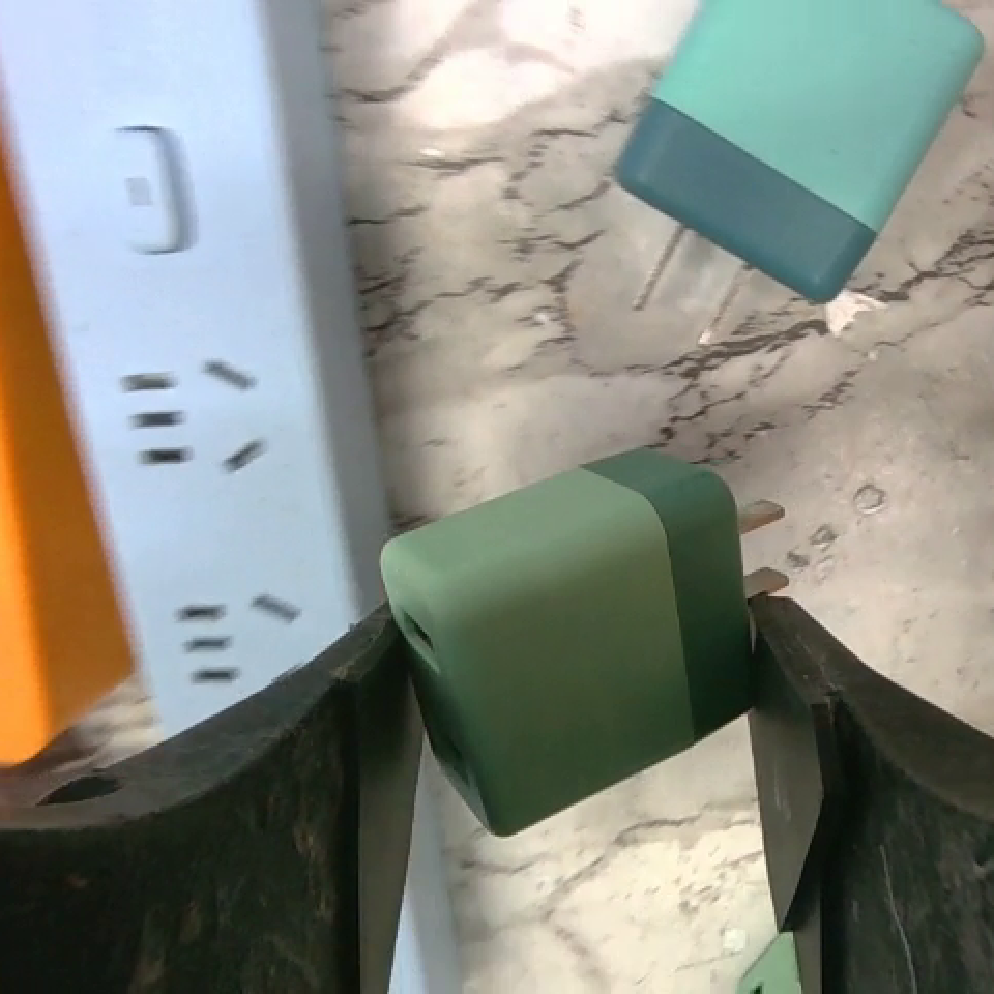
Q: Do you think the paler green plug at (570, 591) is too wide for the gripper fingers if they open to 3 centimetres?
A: yes
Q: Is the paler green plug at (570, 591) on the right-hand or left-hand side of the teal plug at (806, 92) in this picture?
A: left
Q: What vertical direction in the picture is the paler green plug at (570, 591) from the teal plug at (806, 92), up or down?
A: down
